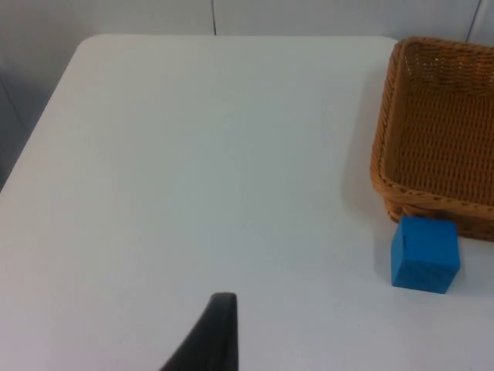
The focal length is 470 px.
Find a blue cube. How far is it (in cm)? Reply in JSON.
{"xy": [424, 246], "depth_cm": 42.5}
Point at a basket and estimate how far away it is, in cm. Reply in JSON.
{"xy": [433, 160], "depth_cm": 55.1}
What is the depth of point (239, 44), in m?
0.739
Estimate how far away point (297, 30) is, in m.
0.744
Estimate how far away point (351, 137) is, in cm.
59.3
